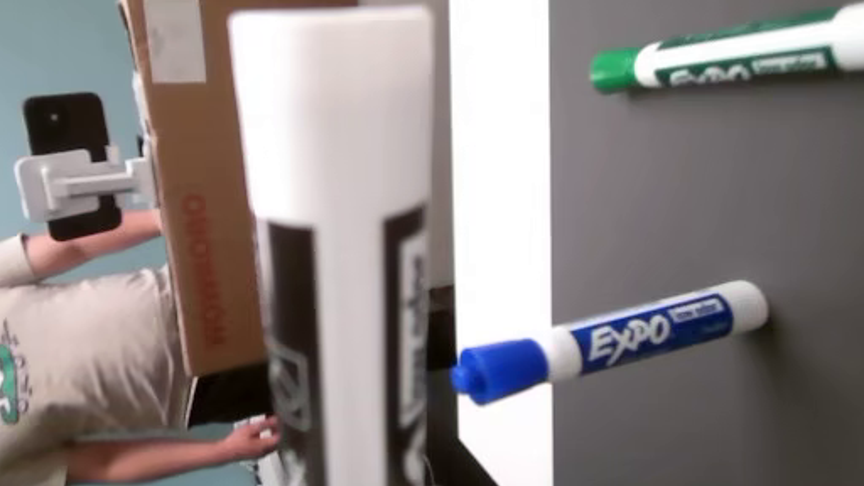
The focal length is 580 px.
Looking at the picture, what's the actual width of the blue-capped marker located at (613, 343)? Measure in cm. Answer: around 1.5cm
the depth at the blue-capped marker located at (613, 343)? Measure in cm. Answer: around 18.6cm
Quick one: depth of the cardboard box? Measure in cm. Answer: around 58.7cm
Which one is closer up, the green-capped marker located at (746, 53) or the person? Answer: the green-capped marker
